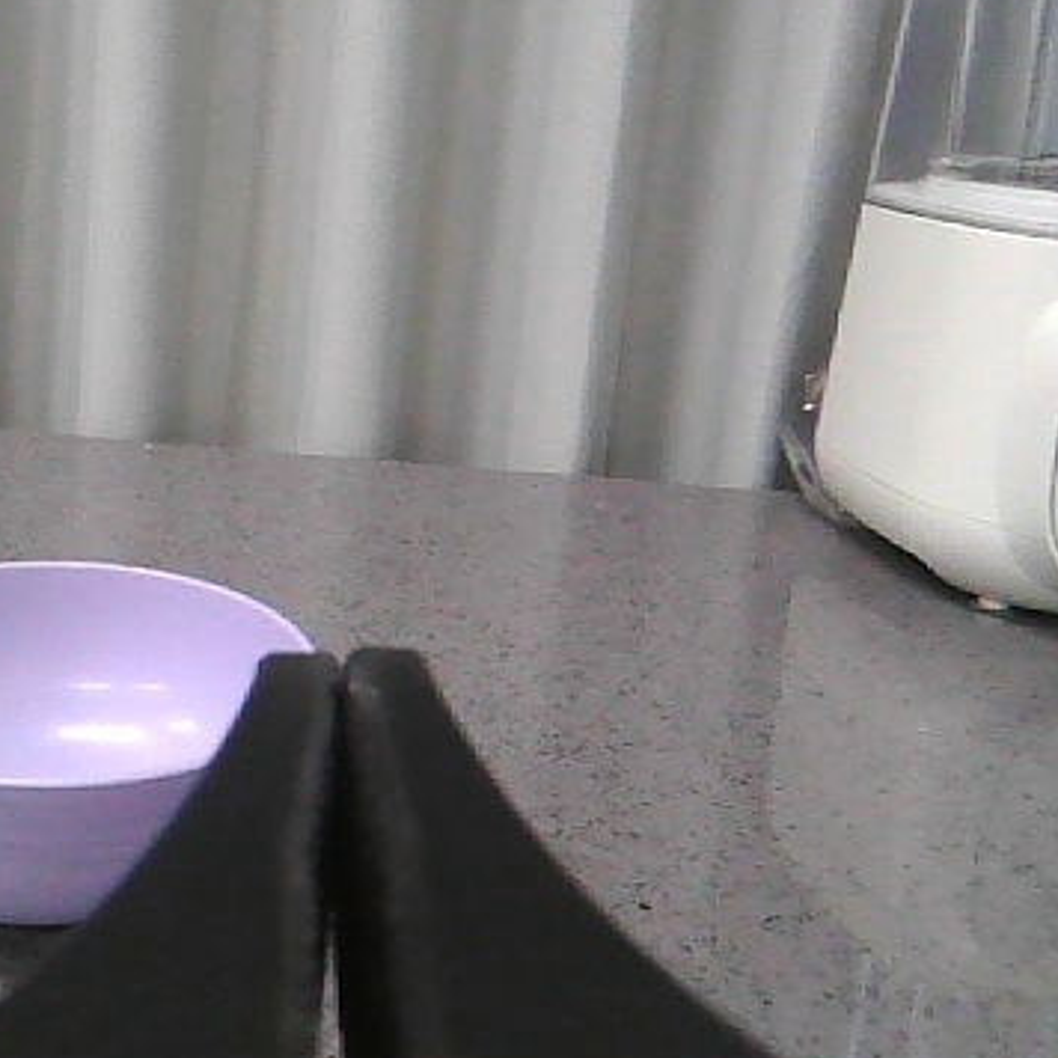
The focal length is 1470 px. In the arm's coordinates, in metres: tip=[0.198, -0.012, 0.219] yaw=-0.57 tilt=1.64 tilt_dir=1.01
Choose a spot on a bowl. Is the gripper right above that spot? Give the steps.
Bowl: at (7, 726)
Spot straight below the gripper: below the picture
Gap right in the picture ~ -0.079 m
Gap up in the picture ~ 0.269 m
Picture right, in the arm's axes = (cos(yaw), sin(yaw)) = (cos(-0.57), sin(-0.57)) = (0.842, -0.540)
Picture up, in the arm's axes = (-sin(yaw), cos(yaw)) = (0.540, 0.842)
Move = gap right * picture right + gap up * picture up = -0.079 * (0.842, -0.540) + 0.269 * (0.540, 0.842) = (0.079, 0.269) m
Target = tip + move = (0.198, -0.012) + (0.079, 0.269) = (0.277, 0.257) m
Distance to move = sqrt(0.079**2 + 0.269**2) = 0.280 m
Lined up (within 0.02 m)? 0.280 >= 0.02, so no
